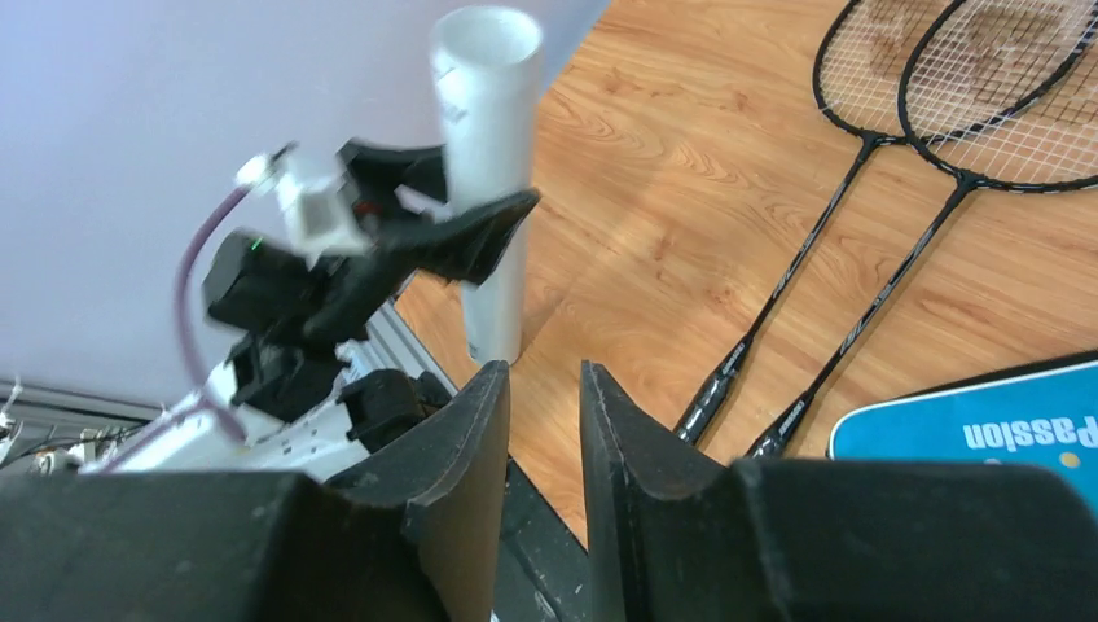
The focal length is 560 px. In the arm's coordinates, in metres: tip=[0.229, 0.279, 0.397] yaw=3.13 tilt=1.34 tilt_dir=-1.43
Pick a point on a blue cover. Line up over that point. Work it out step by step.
Blue cover: at (1023, 417)
Where the gripper would land: (806, 493)
Gap right in the picture: about 0.148 m
Gap up in the picture: about 0.039 m
Picture right, in the arm's axes = (cos(yaw), sin(yaw)) = (cos(3.13), sin(3.13)) = (-1.000, 0.012)
Picture up, in the arm's axes = (-sin(yaw), cos(yaw)) = (-0.012, -1.000)
Move = gap right * picture right + gap up * picture up = 0.148 * (-1.000, 0.012) + 0.039 * (-0.012, -1.000) = (-0.148, -0.037) m
New position = tip + move = (0.229, 0.279) + (-0.148, -0.037) = (0.081, 0.242) m
Length of the move = sqrt((-0.148)^2 + (-0.037)^2) = 0.153 m
Lined up already (within 0.02 m)? 0.153 >= 0.02, so no
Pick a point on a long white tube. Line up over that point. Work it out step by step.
Long white tube: at (486, 57)
Where the gripper would land: (806, 493)
Gap right in the picture: about -0.086 m
Gap up in the picture: about 0.239 m
Picture right, in the arm's axes = (cos(yaw), sin(yaw)) = (cos(3.13), sin(3.13)) = (-1.000, 0.012)
Picture up, in the arm's axes = (-sin(yaw), cos(yaw)) = (-0.012, -1.000)
Move = gap right * picture right + gap up * picture up = -0.086 * (-1.000, 0.012) + 0.239 * (-0.012, -1.000) = (0.083, -0.240) m
New position = tip + move = (0.229, 0.279) + (0.083, -0.240) = (0.312, 0.039) m
Length of the move = sqrt(0.083^2 + (-0.240)^2) = 0.254 m
Lined up already (within 0.02 m)? 0.254 >= 0.02, so no
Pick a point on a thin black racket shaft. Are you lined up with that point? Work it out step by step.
Thin black racket shaft: at (715, 389)
Where the gripper would land: (806, 493)
Gap right in the picture: about -0.057 m
Gap up in the picture: about 0.091 m
Picture right, in the arm's axes = (cos(yaw), sin(yaw)) = (cos(3.13), sin(3.13)) = (-1.000, 0.012)
Picture up, in the arm's axes = (-sin(yaw), cos(yaw)) = (-0.012, -1.000)
Move = gap right * picture right + gap up * picture up = -0.057 * (-1.000, 0.012) + 0.091 * (-0.012, -1.000) = (0.056, -0.092) m
New position = tip + move = (0.229, 0.279) + (0.056, -0.092) = (0.285, 0.187) m
Length of the move = sqrt(0.056^2 + (-0.092)^2) = 0.108 m
Lined up (within 0.02 m)? 0.108 >= 0.02, so no
